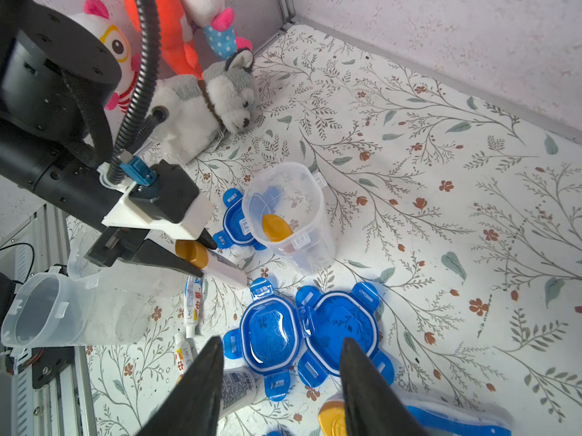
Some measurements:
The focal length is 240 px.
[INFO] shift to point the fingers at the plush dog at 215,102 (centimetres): left: 12.5 / up: 5.9
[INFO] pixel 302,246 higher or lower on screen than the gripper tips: higher
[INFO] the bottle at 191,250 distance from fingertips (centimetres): 18.0
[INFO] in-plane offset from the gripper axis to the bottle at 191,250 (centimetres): left: 9.4 / down: 5.4
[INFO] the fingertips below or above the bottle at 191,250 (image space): below
